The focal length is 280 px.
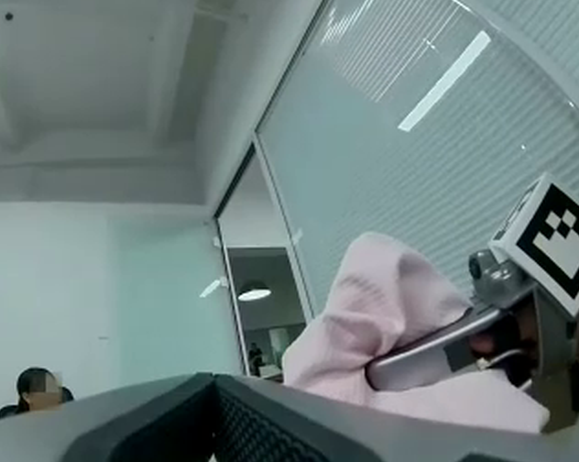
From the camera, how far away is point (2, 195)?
59.92 inches

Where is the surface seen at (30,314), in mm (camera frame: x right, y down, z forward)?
(-1680, 563, 1266)

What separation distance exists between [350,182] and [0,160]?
293.1 centimetres

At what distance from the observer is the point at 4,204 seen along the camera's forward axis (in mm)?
1471

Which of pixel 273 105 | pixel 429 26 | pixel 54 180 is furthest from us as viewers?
pixel 54 180

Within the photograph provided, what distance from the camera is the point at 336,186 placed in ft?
3.760

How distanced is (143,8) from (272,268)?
8.621 feet

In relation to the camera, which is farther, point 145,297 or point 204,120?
point 204,120

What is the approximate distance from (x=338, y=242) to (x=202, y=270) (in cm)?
130.7

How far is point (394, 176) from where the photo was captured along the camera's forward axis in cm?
92.2

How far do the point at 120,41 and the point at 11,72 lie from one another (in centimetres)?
98.8

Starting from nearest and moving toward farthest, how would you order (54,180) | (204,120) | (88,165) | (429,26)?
1. (429,26)
2. (54,180)
3. (88,165)
4. (204,120)

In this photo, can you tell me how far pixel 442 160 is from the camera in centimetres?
78.5

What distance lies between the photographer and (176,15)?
5.430 ft

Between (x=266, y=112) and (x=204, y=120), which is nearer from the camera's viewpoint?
(x=266, y=112)

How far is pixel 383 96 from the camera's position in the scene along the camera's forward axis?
3.124 feet

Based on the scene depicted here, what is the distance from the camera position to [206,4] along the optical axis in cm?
174.7

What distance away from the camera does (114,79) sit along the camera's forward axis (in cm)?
194.2

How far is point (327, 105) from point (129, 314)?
1.745m

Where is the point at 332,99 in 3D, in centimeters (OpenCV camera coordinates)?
(20.2, -56.3, 117.6)

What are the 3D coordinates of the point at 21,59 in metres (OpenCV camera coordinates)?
(-2.035, -1.466, 1.351)

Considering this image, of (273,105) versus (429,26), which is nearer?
(429,26)

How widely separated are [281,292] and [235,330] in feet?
3.542
